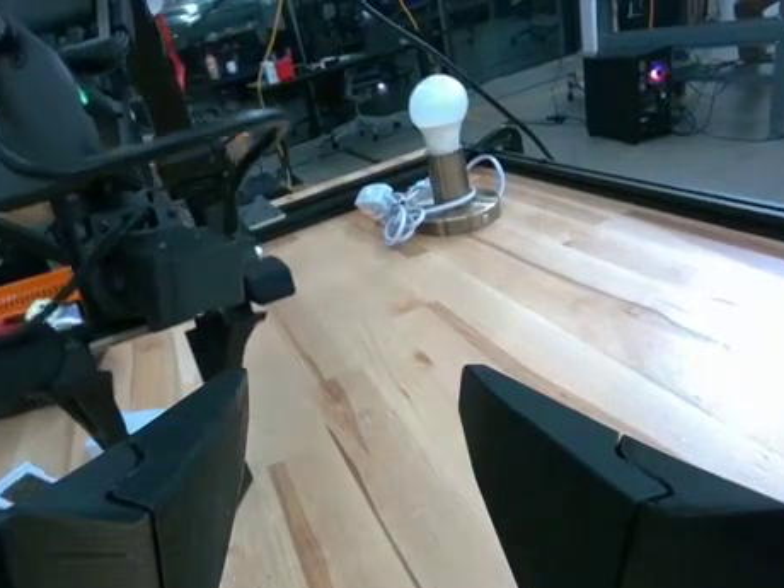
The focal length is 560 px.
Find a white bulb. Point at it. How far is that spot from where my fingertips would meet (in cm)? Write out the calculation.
Where the fingertips would meet: at (368, 397), depth ~ 10.9 cm
White bulb: at (440, 96), depth ~ 57.5 cm
Ahead = object depth - fingertip depth = 57.5 - 10.9 = 46.6 cm
Right of the fingertips ~ 12.0 cm
Down from the fingertips ~ -23.2 cm
Total distance = sqrt(ahead**2 + right**2 + down**2) = sqrt(46.6**2 + 12.0**2 + (-23.2)**2) = 53.4 cm
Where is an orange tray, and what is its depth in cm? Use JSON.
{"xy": [0, 304], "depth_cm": 61.8}
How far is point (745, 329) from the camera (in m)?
0.330
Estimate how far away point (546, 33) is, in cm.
451.8
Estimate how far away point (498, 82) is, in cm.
462.7
